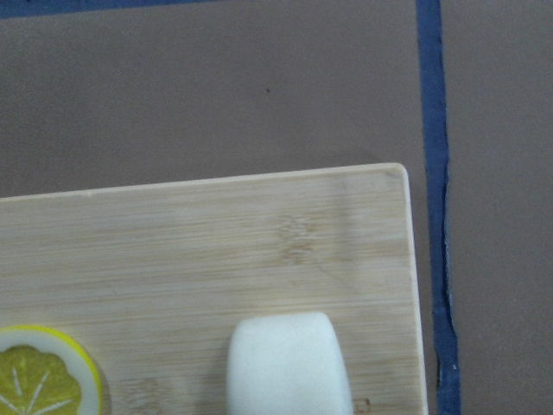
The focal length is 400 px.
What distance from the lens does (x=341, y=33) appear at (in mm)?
164

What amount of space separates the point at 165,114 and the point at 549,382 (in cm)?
19.1

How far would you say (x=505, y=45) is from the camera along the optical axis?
0.529 feet

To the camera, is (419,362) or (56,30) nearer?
(419,362)

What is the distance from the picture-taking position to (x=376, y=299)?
0.147 m

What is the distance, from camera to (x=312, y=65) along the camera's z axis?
0.164 meters

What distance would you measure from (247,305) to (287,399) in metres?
0.038

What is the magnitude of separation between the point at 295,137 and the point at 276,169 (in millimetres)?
15

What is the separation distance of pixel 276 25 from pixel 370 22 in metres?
0.038

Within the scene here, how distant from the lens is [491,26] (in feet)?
0.529

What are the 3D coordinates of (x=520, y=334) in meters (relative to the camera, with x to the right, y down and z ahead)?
(0.098, 0.050, 0.161)

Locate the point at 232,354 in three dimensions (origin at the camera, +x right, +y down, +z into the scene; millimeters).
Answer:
(-15, 48, 133)

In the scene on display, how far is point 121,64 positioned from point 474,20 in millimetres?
145

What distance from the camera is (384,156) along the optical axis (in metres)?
0.163

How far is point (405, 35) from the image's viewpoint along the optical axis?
0.163 metres

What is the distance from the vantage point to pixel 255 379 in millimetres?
124

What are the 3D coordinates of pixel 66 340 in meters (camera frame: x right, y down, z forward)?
(-0.079, 0.049, 0.150)

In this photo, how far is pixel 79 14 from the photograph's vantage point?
167mm

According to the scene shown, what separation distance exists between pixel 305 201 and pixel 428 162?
55mm
